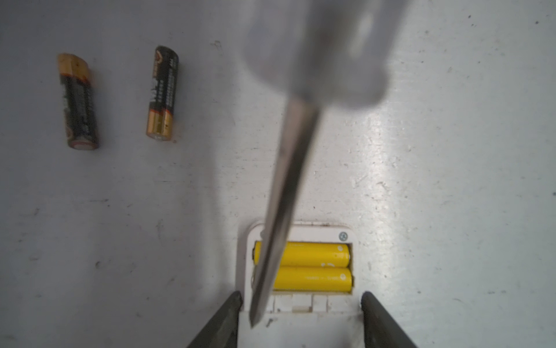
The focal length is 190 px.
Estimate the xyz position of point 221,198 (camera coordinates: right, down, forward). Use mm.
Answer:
(-40, 4, 100)

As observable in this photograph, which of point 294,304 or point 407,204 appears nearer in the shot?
point 294,304

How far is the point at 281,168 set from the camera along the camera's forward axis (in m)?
0.10

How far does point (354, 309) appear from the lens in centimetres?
8.8

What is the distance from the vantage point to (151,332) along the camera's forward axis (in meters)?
0.09

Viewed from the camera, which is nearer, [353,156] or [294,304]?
[294,304]

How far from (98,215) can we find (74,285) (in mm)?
31

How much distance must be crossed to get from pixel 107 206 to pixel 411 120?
6.48 inches

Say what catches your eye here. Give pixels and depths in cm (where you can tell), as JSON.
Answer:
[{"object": "scuffed white tabletop", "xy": [451, 180], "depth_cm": 10.8}, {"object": "clear-handled metal screwdriver", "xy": [282, 186]}, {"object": "white plastic remote", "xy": [300, 304], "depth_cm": 8.5}]

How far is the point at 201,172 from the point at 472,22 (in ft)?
0.58

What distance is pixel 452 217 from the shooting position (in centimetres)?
10.7

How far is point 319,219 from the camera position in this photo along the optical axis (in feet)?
0.34

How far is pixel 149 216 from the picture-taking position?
0.317 ft

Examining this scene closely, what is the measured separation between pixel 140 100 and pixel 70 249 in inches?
2.96

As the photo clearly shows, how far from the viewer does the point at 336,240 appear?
93 millimetres

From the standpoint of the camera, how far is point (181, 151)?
0.10 metres

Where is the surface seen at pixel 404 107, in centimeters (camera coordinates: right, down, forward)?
(5.9, -4.4, 11.0)
